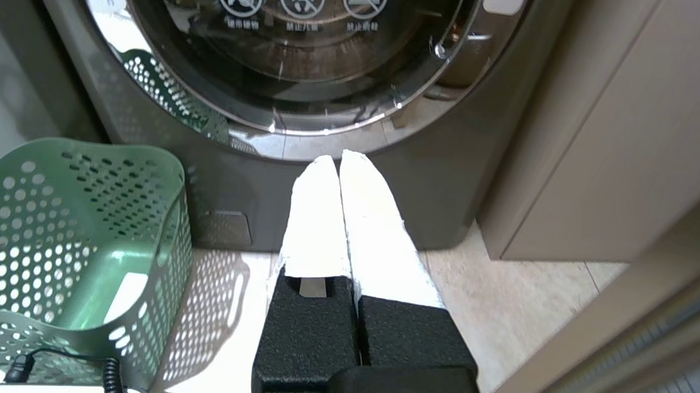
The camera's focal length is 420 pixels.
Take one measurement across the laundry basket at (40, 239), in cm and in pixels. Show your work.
Real span ≈ 33.3 cm
Endpoints: (26, 352), (54, 138)
Span in pixels = √((54 − 26)² + (352 − 138)²) = 216 px
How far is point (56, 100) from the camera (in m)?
0.647
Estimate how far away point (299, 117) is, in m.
0.605
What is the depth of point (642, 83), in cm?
54.7
